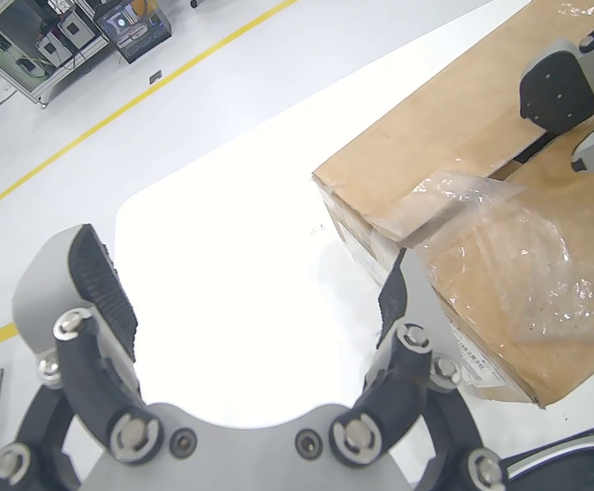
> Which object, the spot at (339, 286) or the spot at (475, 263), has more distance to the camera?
the spot at (339, 286)
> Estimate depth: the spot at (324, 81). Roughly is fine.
149 cm
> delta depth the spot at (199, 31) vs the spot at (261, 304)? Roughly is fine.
172 cm
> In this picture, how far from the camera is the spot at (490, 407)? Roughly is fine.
32 cm
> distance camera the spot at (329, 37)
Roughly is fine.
163 cm
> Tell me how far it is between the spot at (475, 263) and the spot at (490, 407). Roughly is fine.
20 cm
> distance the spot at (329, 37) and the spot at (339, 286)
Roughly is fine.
172 cm
